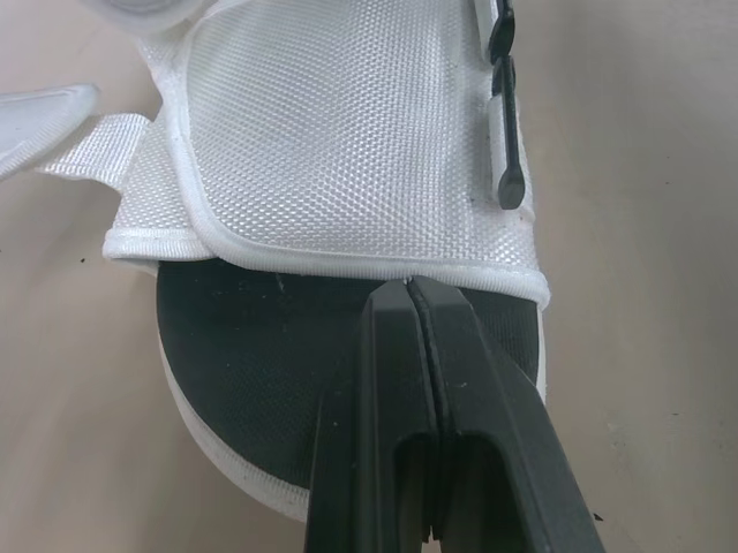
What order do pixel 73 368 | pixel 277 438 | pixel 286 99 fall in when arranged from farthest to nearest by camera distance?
1. pixel 73 368
2. pixel 286 99
3. pixel 277 438

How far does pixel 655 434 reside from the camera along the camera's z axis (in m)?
0.10

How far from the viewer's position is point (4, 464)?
5.14 inches

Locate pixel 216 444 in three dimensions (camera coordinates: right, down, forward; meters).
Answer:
(-0.033, 0.035, 0.095)

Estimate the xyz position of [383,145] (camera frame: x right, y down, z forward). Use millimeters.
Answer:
(3, -32, 109)

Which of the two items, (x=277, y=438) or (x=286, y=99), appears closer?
(x=277, y=438)

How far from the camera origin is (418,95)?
11.6 centimetres

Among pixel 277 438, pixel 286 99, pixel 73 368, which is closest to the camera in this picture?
pixel 277 438

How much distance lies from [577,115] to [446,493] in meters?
0.15

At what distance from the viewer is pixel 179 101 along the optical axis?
126mm

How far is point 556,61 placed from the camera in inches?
7.26

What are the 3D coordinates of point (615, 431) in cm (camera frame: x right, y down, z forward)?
(5.6, 3.5, 10.2)

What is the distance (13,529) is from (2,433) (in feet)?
0.10

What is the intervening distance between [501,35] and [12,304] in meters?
0.19

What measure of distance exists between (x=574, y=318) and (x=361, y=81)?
0.08 m

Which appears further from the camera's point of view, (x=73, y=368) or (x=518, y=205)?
(x=73, y=368)

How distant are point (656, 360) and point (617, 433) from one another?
2.2 cm

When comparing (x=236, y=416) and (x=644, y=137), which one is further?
(x=644, y=137)

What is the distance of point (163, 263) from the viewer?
4.57 inches

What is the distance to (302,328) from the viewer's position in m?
0.10

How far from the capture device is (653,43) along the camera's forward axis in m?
0.18

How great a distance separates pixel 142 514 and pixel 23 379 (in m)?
0.07

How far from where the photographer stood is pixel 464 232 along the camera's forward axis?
3.92 inches
